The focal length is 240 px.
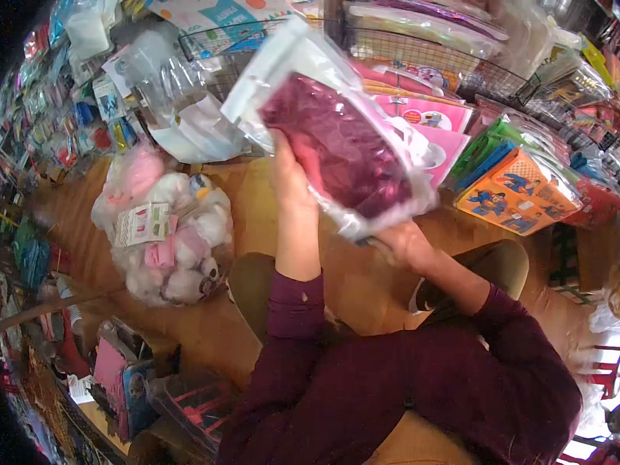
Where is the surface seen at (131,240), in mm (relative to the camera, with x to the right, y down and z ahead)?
(-562, 23, 592)

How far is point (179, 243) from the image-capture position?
26.56 inches

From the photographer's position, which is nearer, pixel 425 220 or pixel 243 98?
pixel 243 98

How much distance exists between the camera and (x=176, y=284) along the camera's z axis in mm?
668

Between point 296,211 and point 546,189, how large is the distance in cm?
57.2

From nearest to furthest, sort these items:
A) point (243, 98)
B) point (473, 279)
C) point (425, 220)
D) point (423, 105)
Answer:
point (243, 98) < point (473, 279) < point (423, 105) < point (425, 220)

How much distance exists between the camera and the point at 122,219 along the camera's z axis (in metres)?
0.607

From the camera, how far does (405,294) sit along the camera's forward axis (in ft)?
2.420

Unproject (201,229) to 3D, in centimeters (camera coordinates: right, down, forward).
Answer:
(-36.6, -1.1, 74.0)

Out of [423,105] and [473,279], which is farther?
[423,105]

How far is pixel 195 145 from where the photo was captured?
68.7 cm

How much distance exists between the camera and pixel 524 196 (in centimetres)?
40.3

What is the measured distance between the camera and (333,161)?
0.265 m

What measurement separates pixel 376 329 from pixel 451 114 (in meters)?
0.719

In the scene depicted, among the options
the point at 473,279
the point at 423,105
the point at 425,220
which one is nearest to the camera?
the point at 473,279

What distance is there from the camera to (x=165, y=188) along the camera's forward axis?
0.770 m

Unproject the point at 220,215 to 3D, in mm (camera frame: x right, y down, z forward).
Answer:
(-307, -58, 779)

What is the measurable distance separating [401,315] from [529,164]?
2.049 feet

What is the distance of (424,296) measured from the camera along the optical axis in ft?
2.167

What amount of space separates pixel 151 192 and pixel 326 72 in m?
0.838

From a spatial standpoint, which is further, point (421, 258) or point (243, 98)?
point (421, 258)

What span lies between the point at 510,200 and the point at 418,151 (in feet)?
1.409

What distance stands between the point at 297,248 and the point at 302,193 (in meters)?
0.071
